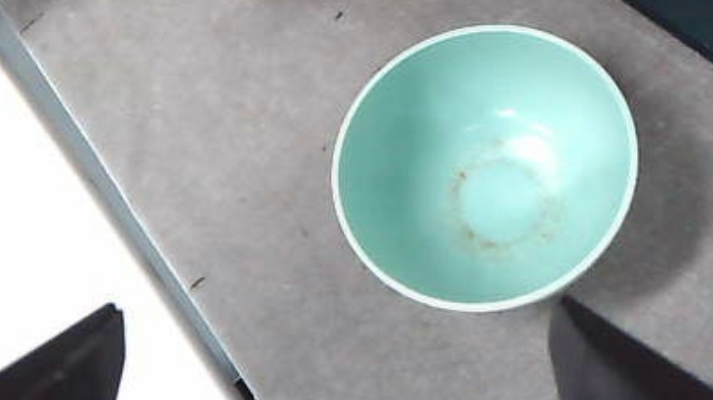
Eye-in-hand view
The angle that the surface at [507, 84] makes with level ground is 60 deg.
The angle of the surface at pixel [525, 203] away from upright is 90 deg.
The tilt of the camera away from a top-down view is 27 deg.
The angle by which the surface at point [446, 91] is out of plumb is 30 deg.
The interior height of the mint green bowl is 4.9 centimeters.
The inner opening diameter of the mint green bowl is 11.2 centimeters.
